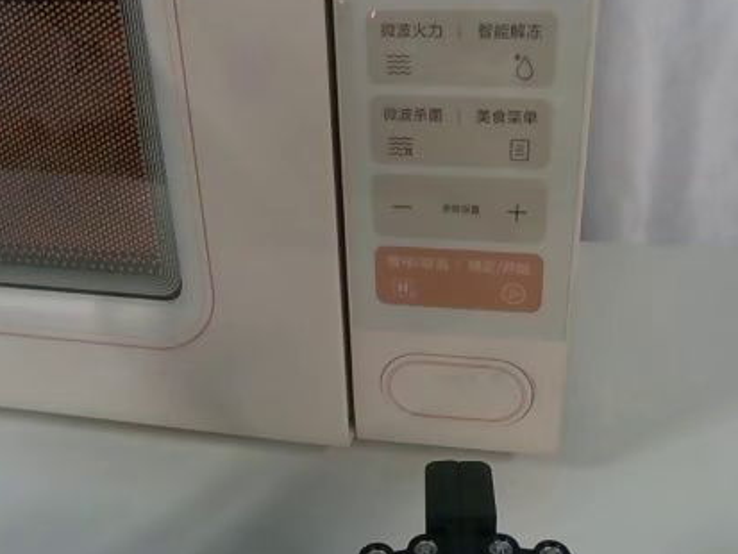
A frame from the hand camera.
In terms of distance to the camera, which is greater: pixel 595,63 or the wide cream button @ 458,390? My answer is pixel 595,63.
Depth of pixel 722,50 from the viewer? Maybe 47.6 cm.
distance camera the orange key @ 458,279 Maybe 24.5 cm.
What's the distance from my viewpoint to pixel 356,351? The depth is 26.9 cm.
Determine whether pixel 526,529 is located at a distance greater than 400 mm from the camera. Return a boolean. False
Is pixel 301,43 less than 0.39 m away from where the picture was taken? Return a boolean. True
